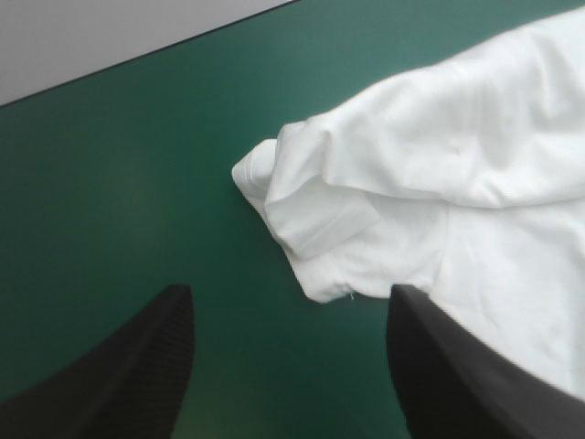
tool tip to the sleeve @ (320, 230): 5.0 in.
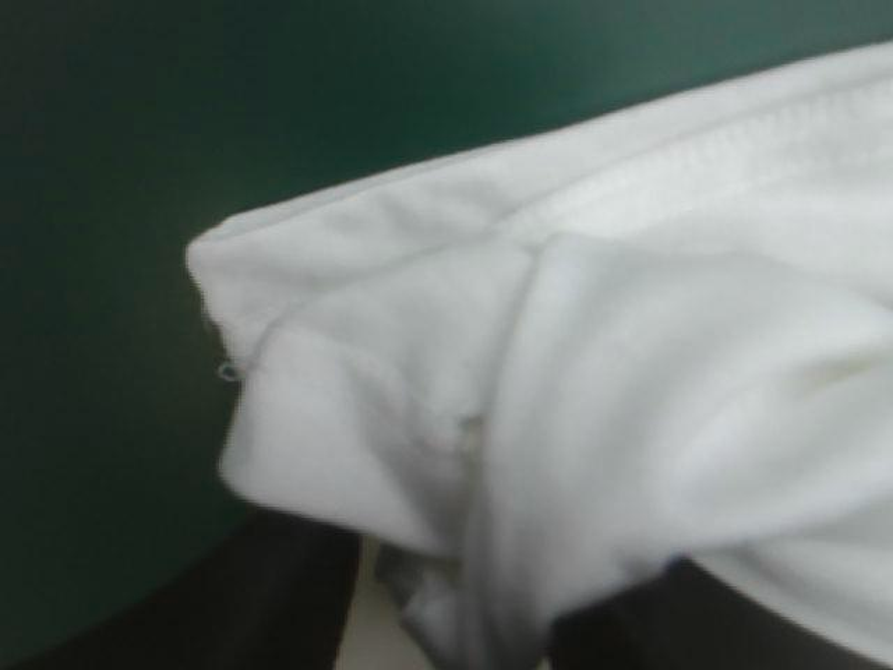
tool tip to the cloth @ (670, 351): 1.7 in.
